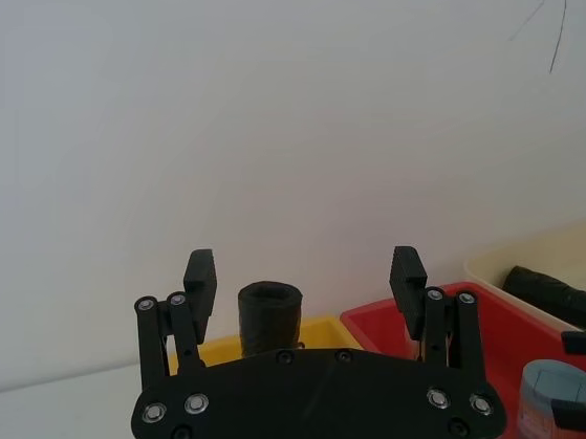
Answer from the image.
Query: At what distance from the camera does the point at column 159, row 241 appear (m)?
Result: Roughly 0.449 m
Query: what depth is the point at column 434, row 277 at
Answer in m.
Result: Roughly 0.597 m
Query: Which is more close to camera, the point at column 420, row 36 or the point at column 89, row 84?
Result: The point at column 89, row 84
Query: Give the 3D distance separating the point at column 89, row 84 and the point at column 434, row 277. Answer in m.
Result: Roughly 0.497 m
